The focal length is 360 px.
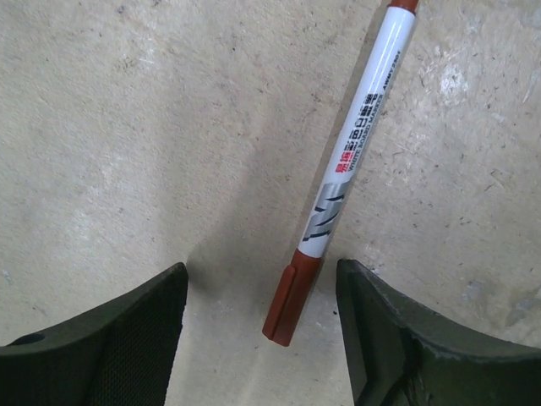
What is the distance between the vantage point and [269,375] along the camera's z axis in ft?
0.54

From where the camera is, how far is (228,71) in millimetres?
135

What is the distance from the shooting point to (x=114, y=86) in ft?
0.45

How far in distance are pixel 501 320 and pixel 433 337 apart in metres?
0.11

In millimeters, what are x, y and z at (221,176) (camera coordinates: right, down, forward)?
(-19, -10, 143)

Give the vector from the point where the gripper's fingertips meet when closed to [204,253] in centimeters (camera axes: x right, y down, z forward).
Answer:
(-2.6, -0.5, 0.3)

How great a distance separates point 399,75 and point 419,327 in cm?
9.3

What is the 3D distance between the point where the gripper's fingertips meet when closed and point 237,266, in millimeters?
13

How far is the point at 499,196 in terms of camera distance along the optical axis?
143mm

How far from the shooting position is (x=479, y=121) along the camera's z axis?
136 mm

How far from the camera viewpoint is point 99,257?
6.00 inches

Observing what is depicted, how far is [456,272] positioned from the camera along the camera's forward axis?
0.15 meters

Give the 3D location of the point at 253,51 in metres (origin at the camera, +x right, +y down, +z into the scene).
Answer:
(-0.006, -0.055, 0.133)

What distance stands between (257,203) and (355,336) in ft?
0.21

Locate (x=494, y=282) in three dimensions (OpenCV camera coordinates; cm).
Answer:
(9.7, 3.5, 15.1)

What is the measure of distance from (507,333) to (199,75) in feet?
0.56

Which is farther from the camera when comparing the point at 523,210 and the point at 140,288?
the point at 523,210

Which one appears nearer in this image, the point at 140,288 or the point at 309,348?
the point at 140,288

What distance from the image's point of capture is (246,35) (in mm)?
132

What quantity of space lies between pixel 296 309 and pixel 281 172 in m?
0.06

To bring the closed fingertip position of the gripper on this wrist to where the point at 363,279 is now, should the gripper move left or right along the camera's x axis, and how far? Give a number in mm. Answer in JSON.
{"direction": "right", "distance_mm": 32}

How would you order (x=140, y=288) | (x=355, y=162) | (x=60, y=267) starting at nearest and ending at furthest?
(x=140, y=288) < (x=355, y=162) < (x=60, y=267)

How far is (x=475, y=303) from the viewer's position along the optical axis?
0.15 metres

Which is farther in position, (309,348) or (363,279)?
(309,348)

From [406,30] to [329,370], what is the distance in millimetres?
143

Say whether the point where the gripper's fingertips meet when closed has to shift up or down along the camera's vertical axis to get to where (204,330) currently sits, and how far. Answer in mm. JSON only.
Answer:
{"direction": "down", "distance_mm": 30}

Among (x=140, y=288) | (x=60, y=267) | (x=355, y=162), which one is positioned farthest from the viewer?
(x=60, y=267)
